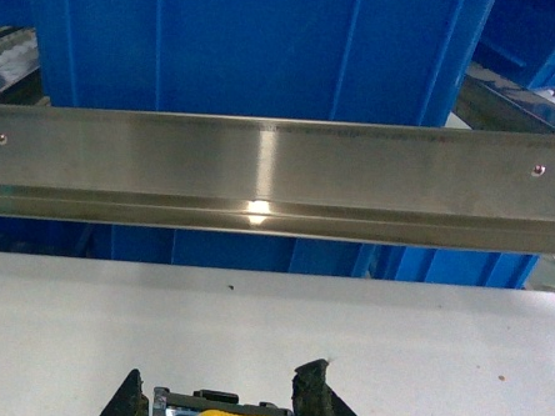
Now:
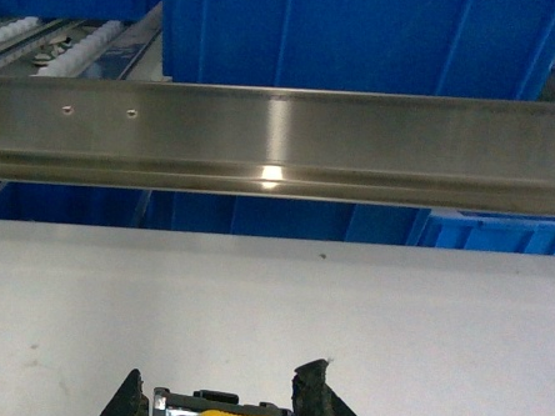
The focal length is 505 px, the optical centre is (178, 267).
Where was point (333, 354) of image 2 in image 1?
hidden
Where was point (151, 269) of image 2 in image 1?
[45, 300]
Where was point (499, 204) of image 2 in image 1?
[411, 235]
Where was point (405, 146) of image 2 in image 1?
[300, 174]
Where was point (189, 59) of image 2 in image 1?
[62, 80]
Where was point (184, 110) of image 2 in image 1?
[56, 135]
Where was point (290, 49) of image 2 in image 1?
[170, 68]
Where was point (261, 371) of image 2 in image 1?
out of view
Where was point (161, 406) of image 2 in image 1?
on the gripper
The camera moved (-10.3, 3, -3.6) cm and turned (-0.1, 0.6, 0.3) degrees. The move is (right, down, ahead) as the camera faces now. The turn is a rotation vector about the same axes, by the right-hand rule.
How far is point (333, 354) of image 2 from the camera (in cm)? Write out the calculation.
In image 1: hidden, so can't triangulate
Estimated depth ≈ 43.9 cm
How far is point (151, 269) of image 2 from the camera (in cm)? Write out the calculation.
In image 1: (45, 300)
Lens distortion: small
Corrected for the turn = (45, 300) rotated by (0.1, -0.6, -0.3) degrees = (40, 300)
Disparity in x = 40 - 151 = -111 px
Pixels from centre = 40 - 178 = -138 px
Depth = (focal length * move right - pixels from centre * move ahead) / disparity = (505 * (-10.3) - (-138) * (-3.6)) / (-111) = (-5201.5 - 496.8) / (-111) = -5698.3 / (-111) = 51.3 cm
